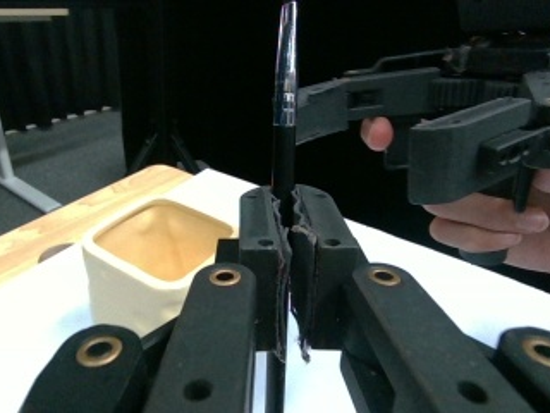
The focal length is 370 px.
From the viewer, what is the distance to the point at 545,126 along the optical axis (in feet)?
0.409

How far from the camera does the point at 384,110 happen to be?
0.190 metres

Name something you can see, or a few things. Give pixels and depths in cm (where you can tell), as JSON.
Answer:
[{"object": "thin black makeup brush", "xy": [282, 104]}, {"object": "cup", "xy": [150, 258], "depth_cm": 28.8}]

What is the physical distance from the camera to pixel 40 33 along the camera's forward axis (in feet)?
6.179

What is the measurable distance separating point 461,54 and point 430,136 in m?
0.106

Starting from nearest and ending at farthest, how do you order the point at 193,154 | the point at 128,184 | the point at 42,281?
the point at 42,281, the point at 128,184, the point at 193,154

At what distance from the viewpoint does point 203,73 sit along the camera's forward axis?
1.243 m

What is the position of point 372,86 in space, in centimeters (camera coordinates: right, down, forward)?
(4.7, -5.8, 18.5)

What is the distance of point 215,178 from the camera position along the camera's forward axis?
0.549 m

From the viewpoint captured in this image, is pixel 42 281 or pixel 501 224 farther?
pixel 42 281

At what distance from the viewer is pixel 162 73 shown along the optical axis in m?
1.267

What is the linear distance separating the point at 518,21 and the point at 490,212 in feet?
0.287

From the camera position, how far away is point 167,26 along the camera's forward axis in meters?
1.212

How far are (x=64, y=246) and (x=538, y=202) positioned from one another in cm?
43.1

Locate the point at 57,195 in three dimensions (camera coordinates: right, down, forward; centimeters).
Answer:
(-93.5, -4.8, 153.4)

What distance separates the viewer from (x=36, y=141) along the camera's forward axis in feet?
6.295

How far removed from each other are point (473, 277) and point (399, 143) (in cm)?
30.1

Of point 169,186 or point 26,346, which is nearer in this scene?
point 26,346
